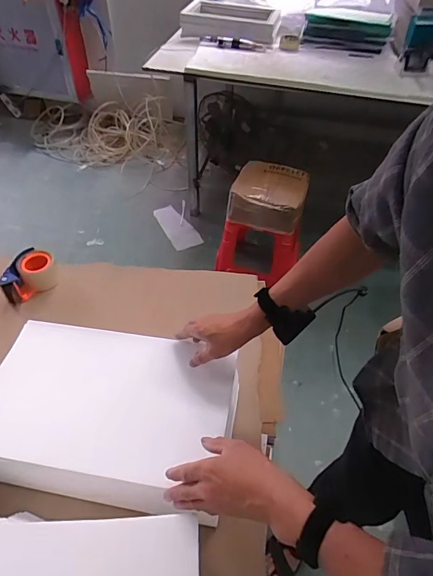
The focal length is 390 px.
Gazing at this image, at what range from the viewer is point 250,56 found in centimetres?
174.7

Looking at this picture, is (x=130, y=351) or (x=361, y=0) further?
(x=361, y=0)

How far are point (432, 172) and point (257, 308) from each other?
1.187ft

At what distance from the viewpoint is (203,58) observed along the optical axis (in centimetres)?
176.7

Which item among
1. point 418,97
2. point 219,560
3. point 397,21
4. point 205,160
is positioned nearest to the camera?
point 219,560

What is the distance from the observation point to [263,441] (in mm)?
739

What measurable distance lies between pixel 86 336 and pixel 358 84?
4.792 feet

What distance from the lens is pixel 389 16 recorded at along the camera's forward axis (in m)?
1.72

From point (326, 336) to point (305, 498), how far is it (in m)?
1.35

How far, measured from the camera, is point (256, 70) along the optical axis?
1618 mm

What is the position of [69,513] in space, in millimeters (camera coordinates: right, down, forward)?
(-247, 378, 648)

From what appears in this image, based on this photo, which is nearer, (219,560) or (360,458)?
(219,560)

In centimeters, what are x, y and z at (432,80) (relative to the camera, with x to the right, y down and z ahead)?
(84.2, -81.0, 150.8)

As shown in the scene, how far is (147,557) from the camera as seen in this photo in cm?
47.8

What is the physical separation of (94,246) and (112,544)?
6.334 ft

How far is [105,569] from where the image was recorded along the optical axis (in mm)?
467

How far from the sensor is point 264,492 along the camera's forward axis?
43.1cm

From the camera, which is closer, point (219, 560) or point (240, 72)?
point (219, 560)

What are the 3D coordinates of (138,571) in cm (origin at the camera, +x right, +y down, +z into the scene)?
(-9.4, 34.3, 46.7)

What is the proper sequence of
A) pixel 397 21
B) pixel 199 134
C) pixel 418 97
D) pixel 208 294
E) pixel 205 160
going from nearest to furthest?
pixel 208 294
pixel 418 97
pixel 397 21
pixel 205 160
pixel 199 134

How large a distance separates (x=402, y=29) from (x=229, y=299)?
1.57 metres

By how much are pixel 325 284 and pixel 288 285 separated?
51 mm

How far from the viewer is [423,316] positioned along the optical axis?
0.29 m
